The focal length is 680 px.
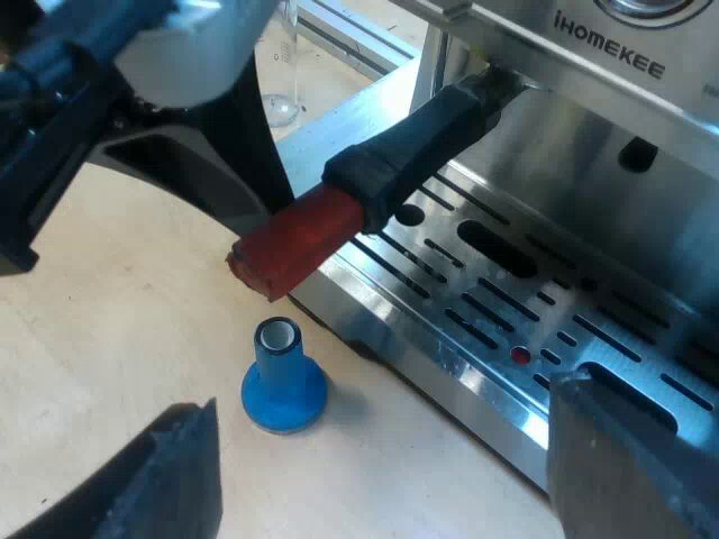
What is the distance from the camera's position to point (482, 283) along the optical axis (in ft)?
1.333

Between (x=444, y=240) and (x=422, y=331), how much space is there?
0.222 ft

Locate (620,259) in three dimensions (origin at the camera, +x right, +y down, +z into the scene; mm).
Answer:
(149, -13, 411)

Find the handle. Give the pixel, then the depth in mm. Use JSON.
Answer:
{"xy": [415, 146], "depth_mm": 257}

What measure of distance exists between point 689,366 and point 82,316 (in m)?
0.366

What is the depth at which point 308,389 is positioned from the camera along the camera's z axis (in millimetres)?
400

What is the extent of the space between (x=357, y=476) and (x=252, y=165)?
0.732ft

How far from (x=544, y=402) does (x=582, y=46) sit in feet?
0.634

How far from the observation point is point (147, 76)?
0.135 meters

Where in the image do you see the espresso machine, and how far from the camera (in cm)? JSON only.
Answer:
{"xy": [606, 213], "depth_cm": 39.9}

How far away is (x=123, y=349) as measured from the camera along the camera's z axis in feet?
1.418

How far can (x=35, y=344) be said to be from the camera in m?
0.432

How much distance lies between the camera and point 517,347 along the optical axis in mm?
377

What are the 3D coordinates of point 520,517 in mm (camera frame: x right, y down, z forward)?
(82, 128, 377)

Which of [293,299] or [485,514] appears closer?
[485,514]

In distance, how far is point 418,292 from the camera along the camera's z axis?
1.326 ft

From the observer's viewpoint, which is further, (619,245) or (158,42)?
(619,245)

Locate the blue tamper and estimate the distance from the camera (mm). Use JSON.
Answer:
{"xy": [283, 382], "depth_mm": 378}

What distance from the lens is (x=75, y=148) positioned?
175 mm

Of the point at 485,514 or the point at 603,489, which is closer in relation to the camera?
the point at 603,489
